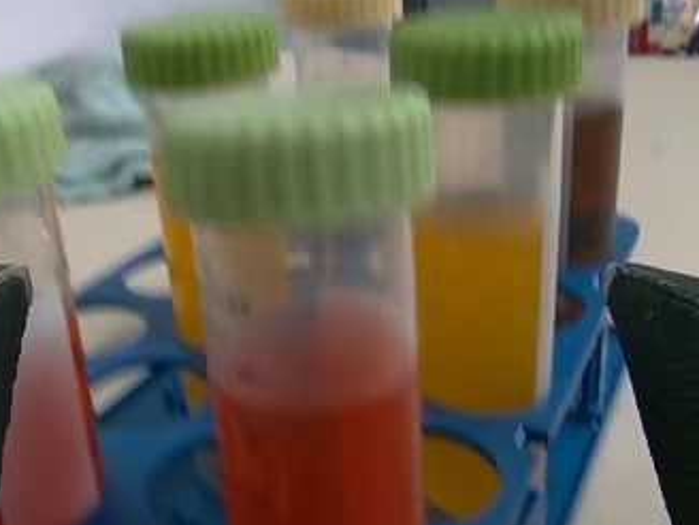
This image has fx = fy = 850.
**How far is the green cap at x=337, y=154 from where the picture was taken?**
about 9.5 cm

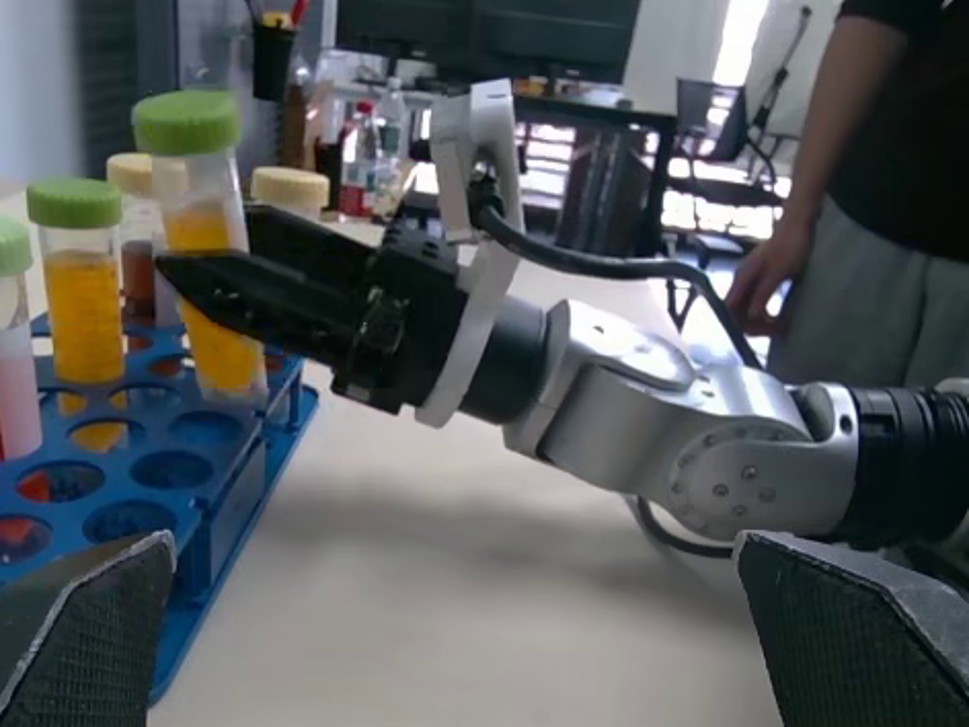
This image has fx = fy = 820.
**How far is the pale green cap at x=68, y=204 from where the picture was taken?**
about 29.2 cm

